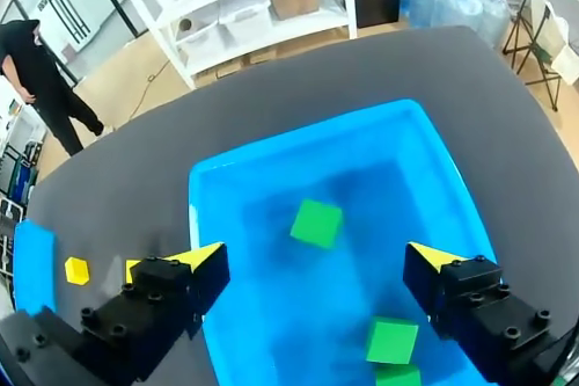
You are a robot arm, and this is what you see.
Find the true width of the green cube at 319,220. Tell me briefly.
About 31mm across.
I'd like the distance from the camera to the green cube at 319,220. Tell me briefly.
167mm.
